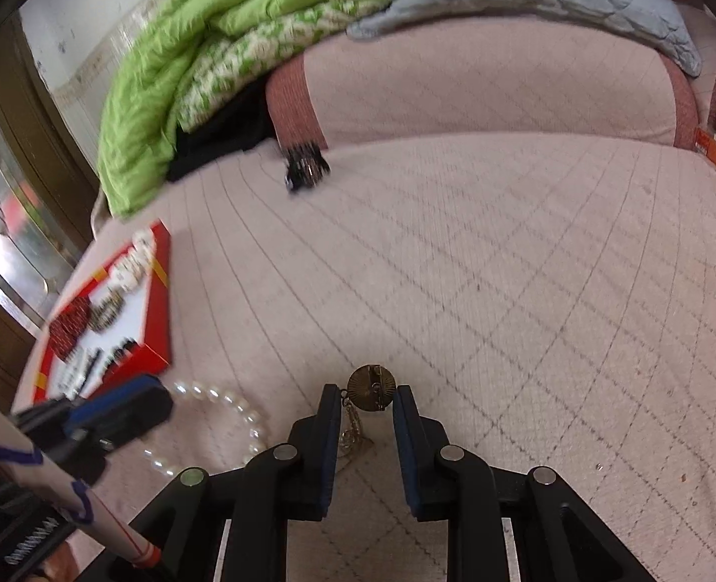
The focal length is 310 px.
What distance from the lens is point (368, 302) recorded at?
0.207 meters

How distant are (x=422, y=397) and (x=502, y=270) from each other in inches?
4.13

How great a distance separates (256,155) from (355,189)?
0.930 ft

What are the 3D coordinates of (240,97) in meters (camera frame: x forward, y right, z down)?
(0.443, -0.209, -0.350)

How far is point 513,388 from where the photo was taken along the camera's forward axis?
0.469 ft

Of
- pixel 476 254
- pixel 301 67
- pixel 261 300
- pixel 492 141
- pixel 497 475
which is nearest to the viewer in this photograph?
pixel 497 475

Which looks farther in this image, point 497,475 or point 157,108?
point 157,108

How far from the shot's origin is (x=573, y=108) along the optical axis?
1.022 feet

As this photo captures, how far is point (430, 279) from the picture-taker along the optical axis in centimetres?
20.7

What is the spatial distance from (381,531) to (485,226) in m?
0.221

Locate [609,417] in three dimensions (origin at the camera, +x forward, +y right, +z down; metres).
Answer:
(0.112, 0.134, 0.064)

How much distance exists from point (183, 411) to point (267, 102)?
491 mm

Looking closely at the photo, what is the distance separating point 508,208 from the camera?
235 mm

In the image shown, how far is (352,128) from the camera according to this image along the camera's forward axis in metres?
0.424

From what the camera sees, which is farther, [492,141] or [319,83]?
[319,83]

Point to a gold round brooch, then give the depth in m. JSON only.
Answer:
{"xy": [371, 381], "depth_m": 0.123}

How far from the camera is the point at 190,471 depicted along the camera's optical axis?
63 millimetres

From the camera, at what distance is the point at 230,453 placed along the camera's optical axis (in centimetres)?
15.7
